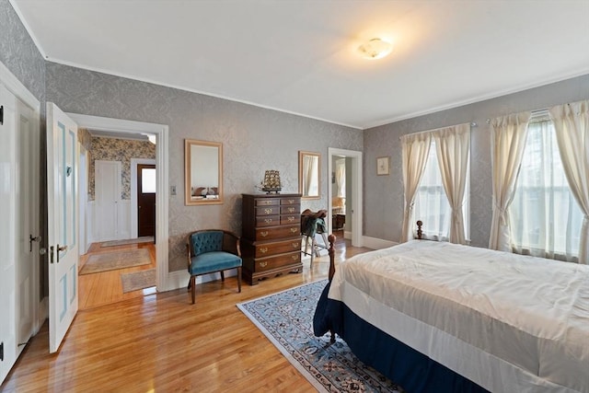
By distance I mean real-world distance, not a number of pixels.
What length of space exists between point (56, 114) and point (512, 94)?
5.24 m

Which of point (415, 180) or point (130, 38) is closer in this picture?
point (130, 38)

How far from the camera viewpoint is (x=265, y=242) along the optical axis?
3734 millimetres

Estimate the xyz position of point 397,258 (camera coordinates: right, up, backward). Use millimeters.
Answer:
(905, -544, -2275)

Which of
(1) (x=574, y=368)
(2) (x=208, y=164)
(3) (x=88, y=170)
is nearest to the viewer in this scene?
(1) (x=574, y=368)

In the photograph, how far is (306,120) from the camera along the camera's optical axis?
4816 mm

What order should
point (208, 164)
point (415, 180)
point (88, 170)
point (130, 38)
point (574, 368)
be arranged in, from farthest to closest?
point (88, 170), point (415, 180), point (208, 164), point (130, 38), point (574, 368)

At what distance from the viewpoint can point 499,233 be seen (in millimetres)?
3643

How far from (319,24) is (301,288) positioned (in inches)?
117

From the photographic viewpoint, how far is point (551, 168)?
3.28m

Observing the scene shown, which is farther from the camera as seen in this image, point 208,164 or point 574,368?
point 208,164

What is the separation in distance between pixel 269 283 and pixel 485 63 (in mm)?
3713

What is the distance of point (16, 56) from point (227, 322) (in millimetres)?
2831

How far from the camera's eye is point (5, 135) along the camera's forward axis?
174cm

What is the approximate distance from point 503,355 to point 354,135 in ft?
15.9

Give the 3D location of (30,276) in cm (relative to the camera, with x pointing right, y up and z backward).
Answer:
(-235, -71, -230)

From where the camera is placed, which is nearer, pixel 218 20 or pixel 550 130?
pixel 218 20

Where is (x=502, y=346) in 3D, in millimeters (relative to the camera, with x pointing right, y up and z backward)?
(1014, -733, -1261)

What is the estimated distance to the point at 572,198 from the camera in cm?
313

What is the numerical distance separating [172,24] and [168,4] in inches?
9.9

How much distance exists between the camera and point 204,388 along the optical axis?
1.76m

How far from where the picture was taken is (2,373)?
1734mm

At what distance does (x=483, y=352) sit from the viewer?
4.30ft
